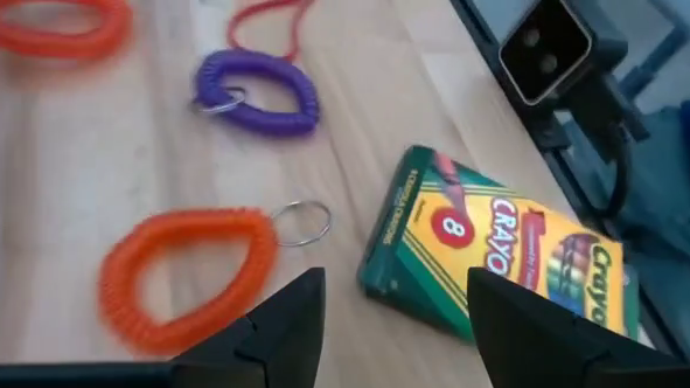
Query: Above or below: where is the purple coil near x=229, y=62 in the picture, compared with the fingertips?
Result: above
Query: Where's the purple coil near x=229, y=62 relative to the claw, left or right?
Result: left
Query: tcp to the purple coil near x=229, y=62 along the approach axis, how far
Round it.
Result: 3 inches
